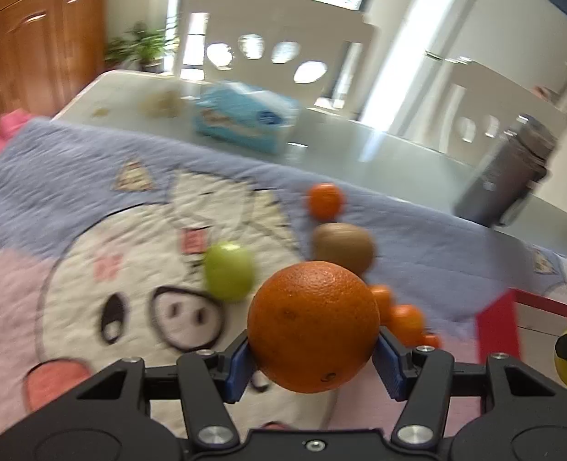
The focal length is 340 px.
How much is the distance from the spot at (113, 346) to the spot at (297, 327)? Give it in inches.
8.5 inches
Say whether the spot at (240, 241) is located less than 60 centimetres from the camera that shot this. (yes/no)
yes
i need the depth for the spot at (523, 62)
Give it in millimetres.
800 millimetres
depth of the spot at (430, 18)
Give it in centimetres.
93.7 centimetres
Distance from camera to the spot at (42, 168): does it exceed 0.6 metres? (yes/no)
no
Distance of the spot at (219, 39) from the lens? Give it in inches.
22.3 inches
